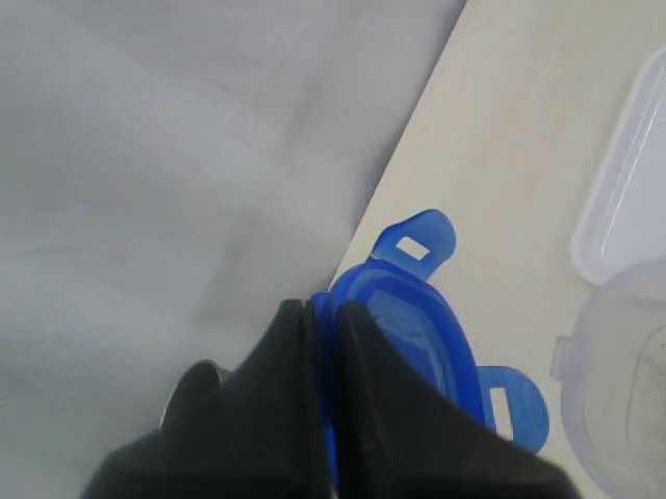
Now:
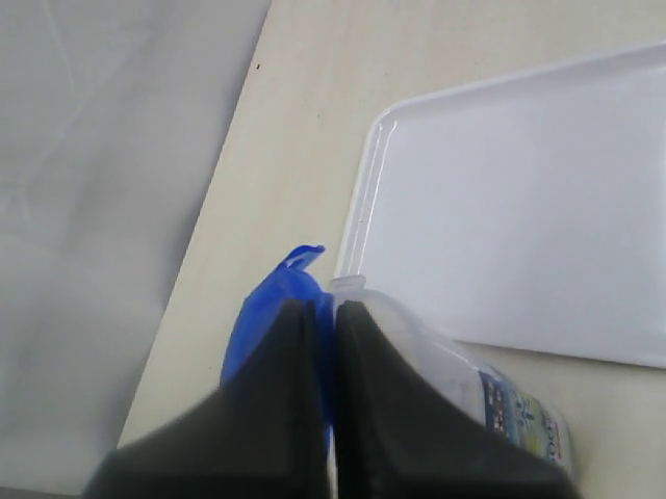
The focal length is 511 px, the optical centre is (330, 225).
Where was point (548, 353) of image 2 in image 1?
out of view
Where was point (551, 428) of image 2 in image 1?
out of view
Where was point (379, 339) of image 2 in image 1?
on the gripper
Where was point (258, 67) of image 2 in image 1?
out of view
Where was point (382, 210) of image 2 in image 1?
[653, 161]
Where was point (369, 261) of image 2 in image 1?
[628, 218]
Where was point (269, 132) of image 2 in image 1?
[492, 63]
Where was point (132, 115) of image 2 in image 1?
[351, 34]
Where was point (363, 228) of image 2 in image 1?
[623, 179]
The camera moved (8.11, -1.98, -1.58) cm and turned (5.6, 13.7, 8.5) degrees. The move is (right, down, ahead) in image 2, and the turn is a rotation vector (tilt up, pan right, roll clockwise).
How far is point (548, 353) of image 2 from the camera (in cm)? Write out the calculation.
In image 1: out of view, so can't triangulate
Depth ≈ 29.0 cm
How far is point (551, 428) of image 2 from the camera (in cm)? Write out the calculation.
In image 1: out of view, so can't triangulate
Depth ≈ 24.8 cm
